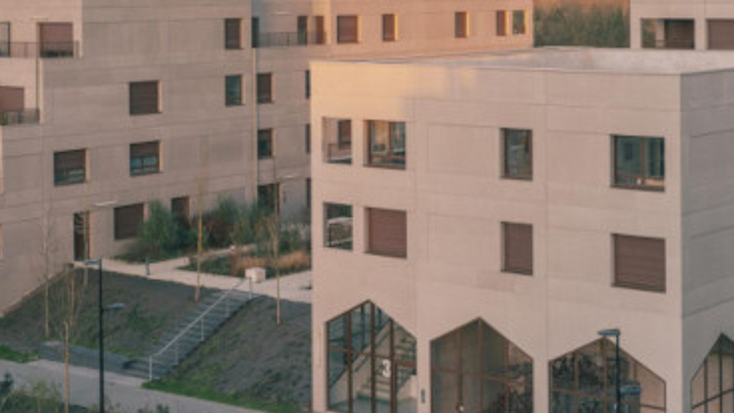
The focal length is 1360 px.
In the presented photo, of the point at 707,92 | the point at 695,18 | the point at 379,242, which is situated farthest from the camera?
the point at 695,18

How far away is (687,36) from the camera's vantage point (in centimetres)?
5214

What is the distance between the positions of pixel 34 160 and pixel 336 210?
56.1 ft

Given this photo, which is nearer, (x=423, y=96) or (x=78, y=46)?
(x=423, y=96)

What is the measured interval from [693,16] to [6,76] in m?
26.6

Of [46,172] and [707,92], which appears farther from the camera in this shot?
[46,172]

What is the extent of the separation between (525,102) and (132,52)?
26.0m

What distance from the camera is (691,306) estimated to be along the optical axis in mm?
31981

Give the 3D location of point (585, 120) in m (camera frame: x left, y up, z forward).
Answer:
(-5.35, 2.09, 33.04)

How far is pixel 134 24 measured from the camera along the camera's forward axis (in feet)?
184

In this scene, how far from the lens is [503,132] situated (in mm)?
34808

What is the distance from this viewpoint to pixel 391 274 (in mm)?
37511

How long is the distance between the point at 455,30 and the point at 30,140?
83.7 ft

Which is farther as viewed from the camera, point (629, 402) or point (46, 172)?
point (46, 172)

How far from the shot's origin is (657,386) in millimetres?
32344

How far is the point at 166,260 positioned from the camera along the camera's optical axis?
180 ft

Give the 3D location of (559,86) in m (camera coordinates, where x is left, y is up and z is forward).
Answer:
(-4.76, 2.95, 33.35)

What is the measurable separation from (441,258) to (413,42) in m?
33.2

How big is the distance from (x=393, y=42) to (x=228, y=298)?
23175 millimetres

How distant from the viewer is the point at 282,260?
51.9m

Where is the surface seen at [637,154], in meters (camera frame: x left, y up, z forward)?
(-6.52, 1.24, 32.45)

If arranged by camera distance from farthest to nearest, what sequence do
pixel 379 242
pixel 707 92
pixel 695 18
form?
pixel 695 18, pixel 379 242, pixel 707 92

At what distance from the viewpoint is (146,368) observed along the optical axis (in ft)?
146
